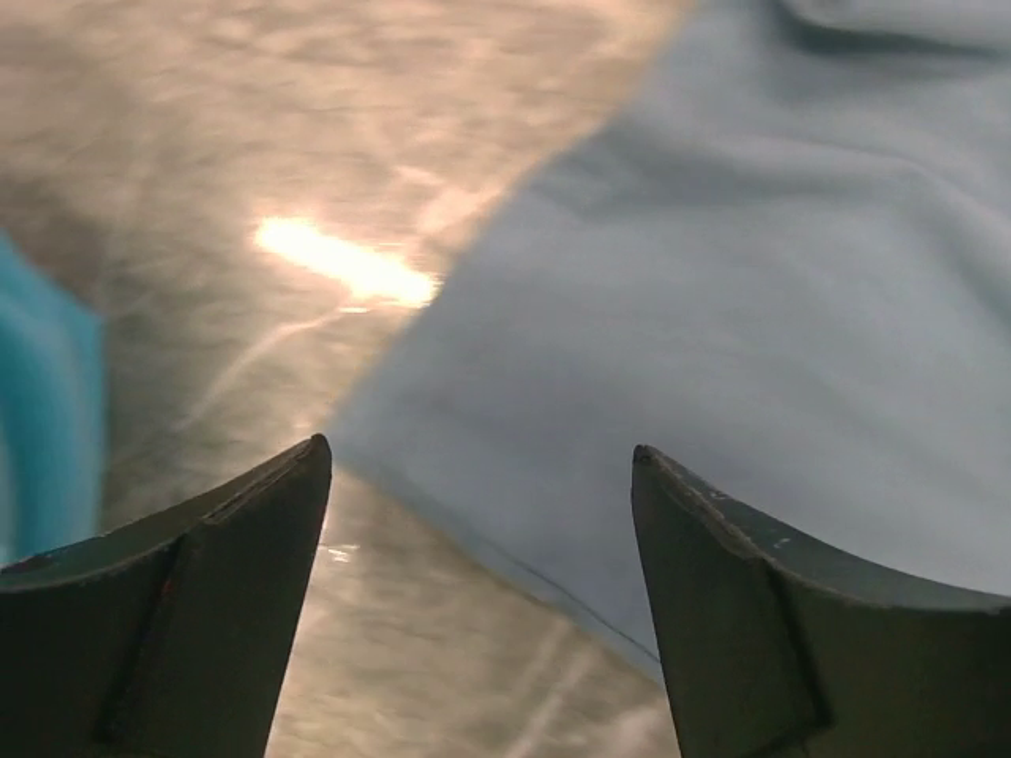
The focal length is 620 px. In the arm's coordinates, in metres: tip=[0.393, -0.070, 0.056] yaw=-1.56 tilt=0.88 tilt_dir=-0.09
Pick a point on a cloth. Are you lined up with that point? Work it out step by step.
Cloth: pixel (752, 283)
Spot straight below the gripper: (469, 440)
Error right in the picture ≈ 0.089 m
Error up in the picture ≈ 0.050 m
Picture right, in the arm's axes = (cos(yaw), sin(yaw)) = (cos(-1.56), sin(-1.56)) = (0.011, -1.000)
Picture up, in the arm's axes = (-sin(yaw), cos(yaw)) = (1.000, 0.011)
Move = error right · picture right + error up · picture up = 0.089 · (0.011, -1.000) + 0.050 · (1.000, 0.011) = (0.051, -0.088) m
New position = tip + move = (0.393, -0.070) + (0.051, -0.088) = (0.444, -0.158) m
Length of the move = √(0.051² + (-0.088)²) = 0.102 m
Lined up (within 0.02 m)? 0.102 ≥ 0.02, so no
